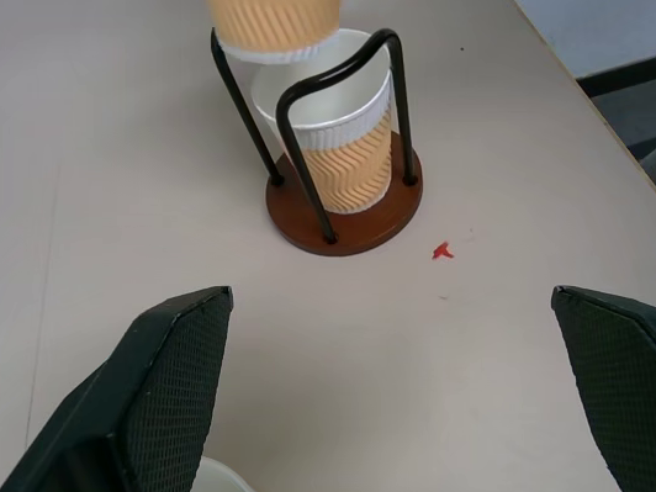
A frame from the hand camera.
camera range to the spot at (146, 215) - 0.349m.
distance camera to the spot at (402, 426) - 0.244m.
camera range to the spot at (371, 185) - 0.275m.
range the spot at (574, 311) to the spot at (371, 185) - 0.188m.
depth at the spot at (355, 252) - 0.296m.
